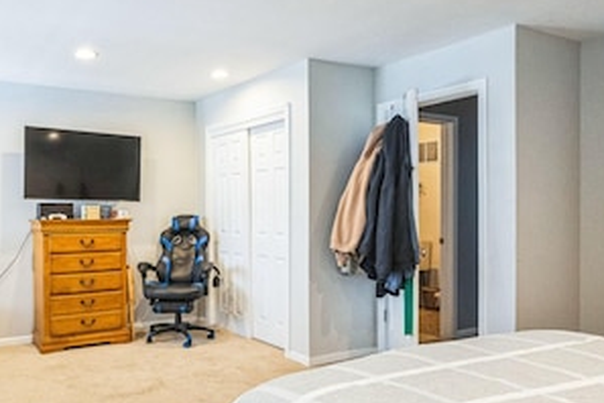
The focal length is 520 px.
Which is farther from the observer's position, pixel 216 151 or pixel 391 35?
pixel 216 151

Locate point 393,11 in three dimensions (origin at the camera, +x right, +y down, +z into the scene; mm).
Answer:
(465, -1072, 3179)

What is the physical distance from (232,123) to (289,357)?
6.84 feet

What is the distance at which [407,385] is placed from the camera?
4.53 ft

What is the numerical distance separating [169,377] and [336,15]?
253 cm

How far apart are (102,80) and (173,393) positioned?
2624 millimetres

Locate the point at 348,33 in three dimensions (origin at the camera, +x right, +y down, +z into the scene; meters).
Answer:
(0.25, -1.07, 3.52)

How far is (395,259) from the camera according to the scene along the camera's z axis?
13.0ft

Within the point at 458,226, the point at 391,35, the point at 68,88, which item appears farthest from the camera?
the point at 458,226

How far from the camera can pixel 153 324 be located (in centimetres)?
447

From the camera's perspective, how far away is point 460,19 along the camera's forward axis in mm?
3413

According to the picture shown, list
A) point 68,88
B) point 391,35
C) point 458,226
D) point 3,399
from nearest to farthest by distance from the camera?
point 3,399, point 391,35, point 68,88, point 458,226

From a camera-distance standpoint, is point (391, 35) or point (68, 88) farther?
point (68, 88)

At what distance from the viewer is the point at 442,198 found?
517 centimetres

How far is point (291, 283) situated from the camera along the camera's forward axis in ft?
13.6

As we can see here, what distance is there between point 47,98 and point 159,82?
1018 mm

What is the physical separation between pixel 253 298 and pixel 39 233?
193 cm

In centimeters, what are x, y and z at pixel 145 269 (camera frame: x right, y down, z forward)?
(-142, 62, 446)

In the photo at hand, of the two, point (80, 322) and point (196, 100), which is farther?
point (196, 100)

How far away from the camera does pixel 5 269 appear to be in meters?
3.97

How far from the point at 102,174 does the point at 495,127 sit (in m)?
3.04

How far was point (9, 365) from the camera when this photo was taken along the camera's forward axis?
3.41 m

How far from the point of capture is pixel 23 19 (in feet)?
8.87
